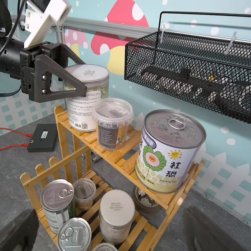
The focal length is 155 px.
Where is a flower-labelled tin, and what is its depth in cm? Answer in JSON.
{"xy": [169, 152], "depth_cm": 17.7}
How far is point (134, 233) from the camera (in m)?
0.423
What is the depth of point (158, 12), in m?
0.457
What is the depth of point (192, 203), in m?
0.523
